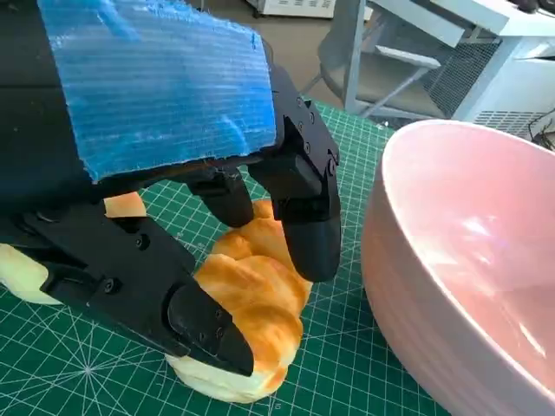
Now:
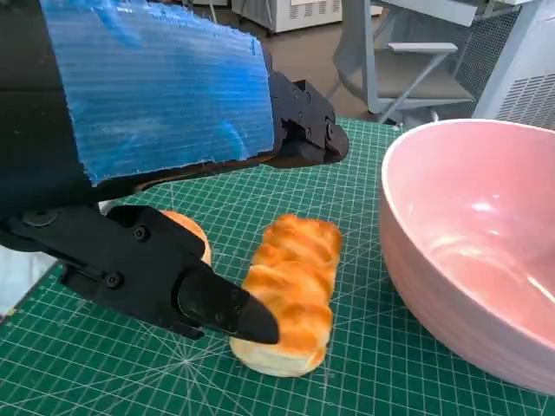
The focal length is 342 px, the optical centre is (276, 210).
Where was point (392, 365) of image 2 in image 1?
[351, 399]
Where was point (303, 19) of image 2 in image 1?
[292, 7]
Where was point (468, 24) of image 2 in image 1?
[454, 45]
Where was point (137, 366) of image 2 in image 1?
[14, 371]
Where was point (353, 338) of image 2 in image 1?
[309, 360]
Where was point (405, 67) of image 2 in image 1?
[387, 74]
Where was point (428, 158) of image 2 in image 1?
[425, 160]
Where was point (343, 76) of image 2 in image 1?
[325, 71]
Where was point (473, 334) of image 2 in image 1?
[476, 388]
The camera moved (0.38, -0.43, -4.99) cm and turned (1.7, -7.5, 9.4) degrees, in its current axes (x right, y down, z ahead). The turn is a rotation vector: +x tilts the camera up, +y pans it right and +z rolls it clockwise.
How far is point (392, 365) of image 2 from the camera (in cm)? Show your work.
In image 1: (351, 399)
Lens distortion: small
With the camera's turn undone = (351, 399) rotated by (-1.7, 7.5, -9.4) degrees = (434, 402)
Shift in x = 434 - 392 = 42 px
Pixels from centre = 434 - 276 = 158 px
Depth = (focal length · move right - pixels from centre · move ahead) / shift = (342 · 0.38 - 158 · (-4.99)) / 42 = (129.96 - (-788.42)) / 42 = 918.38 / 42 = 21.9 cm
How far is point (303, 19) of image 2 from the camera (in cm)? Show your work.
In image 1: (292, 7)
Lens distortion: small
With the camera's turn undone = (292, 7) rotated by (-1.7, 7.5, -9.4) degrees = (304, 15)
Shift in y = 15 - 19 = -4 px, too small to triangulate
Depth by eye ≈ 295.7 cm
